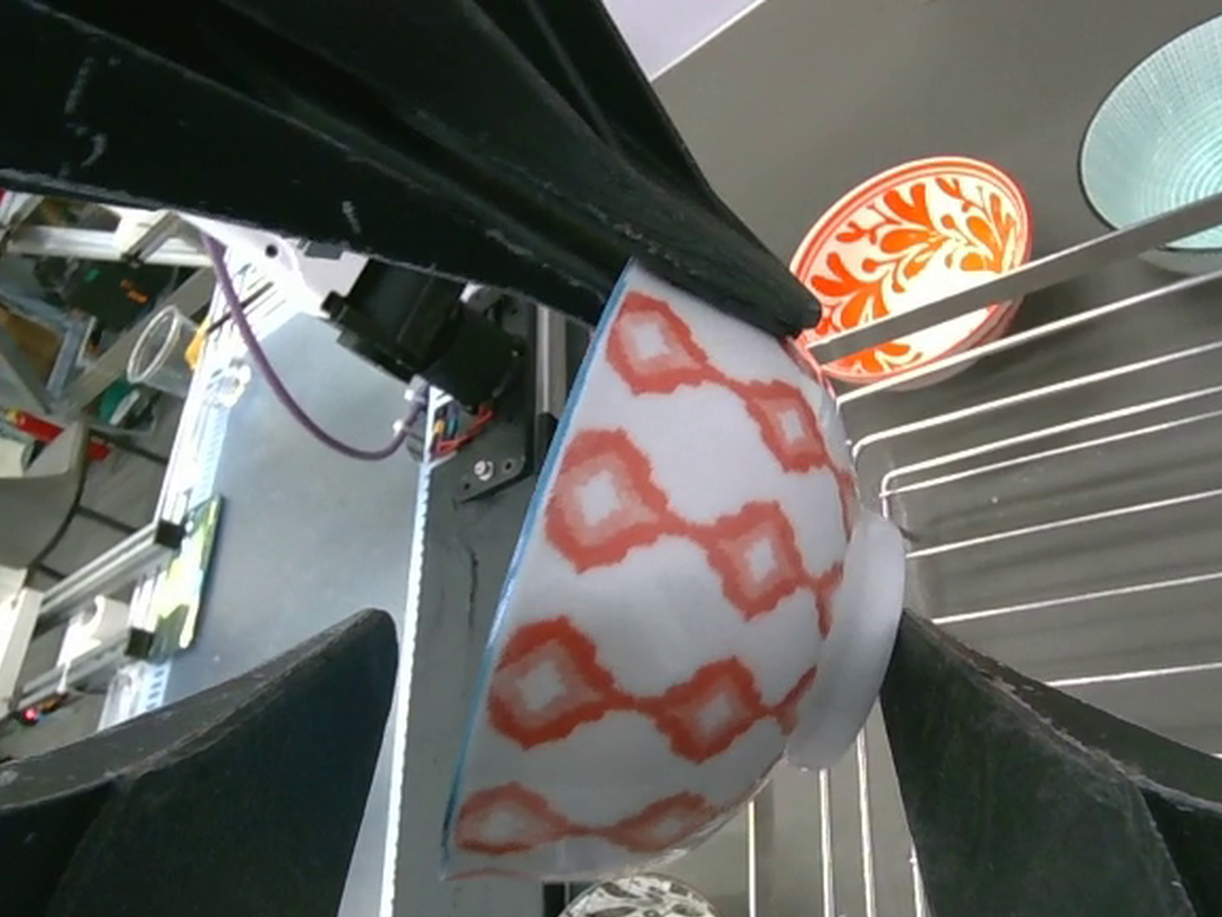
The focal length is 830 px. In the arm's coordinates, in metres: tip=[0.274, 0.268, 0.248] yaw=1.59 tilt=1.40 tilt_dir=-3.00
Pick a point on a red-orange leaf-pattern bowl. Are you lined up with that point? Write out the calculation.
Red-orange leaf-pattern bowl: pixel (935, 227)
Where the gripper would land, going straight down: (976, 801)
Error right in the image ≈ 0.034 m (measured in the arm's xy plane; from this camera angle, the point appears left of the landing spot)
Error up in the image ≈ 0.258 m
Image right, in the arm's axes = (cos(yaw), sin(yaw)) = (cos(1.59), sin(1.59)) = (-0.019, 1.000)
Image up, in the arm's axes = (-sin(yaw), cos(yaw)) = (-1.000, -0.019)
Move = error right × image right + error up × image up = 0.034 × (-0.019, 1.000) + 0.258 × (-1.000, -0.019) = (-0.259, 0.029) m
Goal = tip + move = (0.274, 0.268) + (-0.259, 0.029) = (0.015, 0.297) m
Distance to move = √((-0.259)² + 0.029²) = 0.261 m
Lined up (within 0.02 m)? 0.261 ≥ 0.02, so no
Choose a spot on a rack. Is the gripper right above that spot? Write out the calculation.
Rack: pixel (1112, 507)
Where the gripper would land, going straight down: (976, 801)
Error right in the image ≈ 0.073 m
Error up in the image ≈ 0.108 m
Image right, in the arm's axes = (cos(yaw), sin(yaw)) = (cos(1.59), sin(1.59)) = (-0.019, 1.000)
Image up, in the arm's axes = (-sin(yaw), cos(yaw)) = (-1.000, -0.019)
Move = error right × image right + error up × image up = 0.073 × (-0.019, 1.000) + 0.108 × (-1.000, -0.019) = (-0.109, 0.071) m
Goal = tip + move = (0.274, 0.268) + (-0.109, 0.071) = (0.165, 0.339) m
Distance to move = √((-0.109)² + 0.071²) = 0.130 m
Lined up (within 0.02 m)? 0.130 ≥ 0.02, so no
